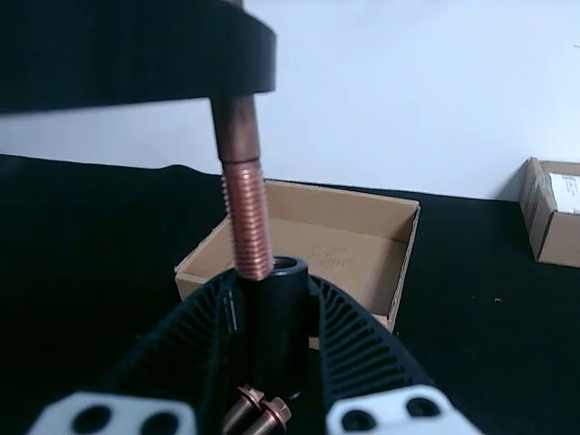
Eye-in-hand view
nearest to cam (the spot at (327, 245)|the upright sleeve located at (274, 327)) ... The upright sleeve located at (274, 327)
nearest to cam (the spot at (94, 118)|the spot at (334, 255)) ... The spot at (334, 255)
nearest to cam (the spot at (398, 92)|the spot at (442, 293)) ... The spot at (442, 293)
the spot at (456, 46) distance to camera ... 38.0cm
straight-line distance the upright sleeve located at (274, 327) to the spot at (327, 245) ... 27.3cm
depth of the spot at (45, 249) ... 42.5cm
